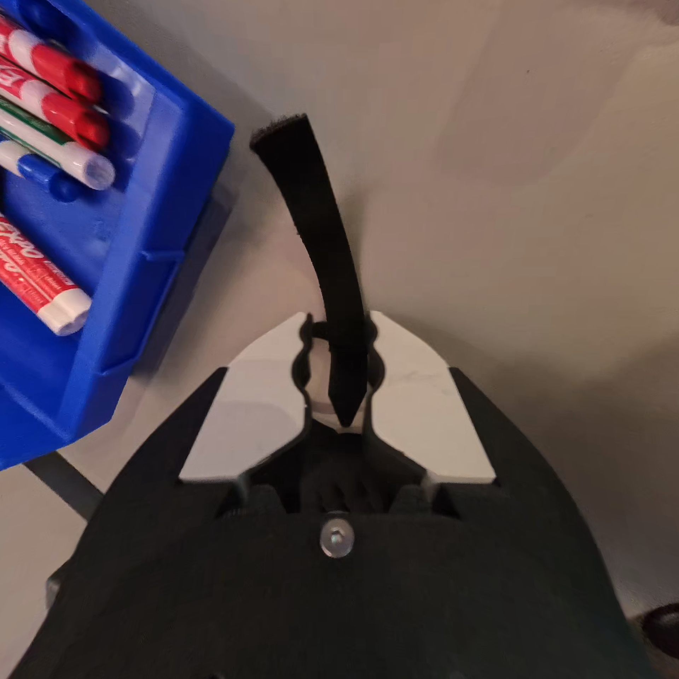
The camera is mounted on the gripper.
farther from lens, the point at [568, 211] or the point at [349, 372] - the point at [349, 372]
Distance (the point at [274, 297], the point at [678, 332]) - 19.2 cm
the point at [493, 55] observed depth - 11.2 cm
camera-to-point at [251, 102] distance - 13.9 cm
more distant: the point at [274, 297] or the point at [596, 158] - the point at [274, 297]
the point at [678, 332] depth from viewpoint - 12.3 cm
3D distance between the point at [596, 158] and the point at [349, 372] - 14.2 cm
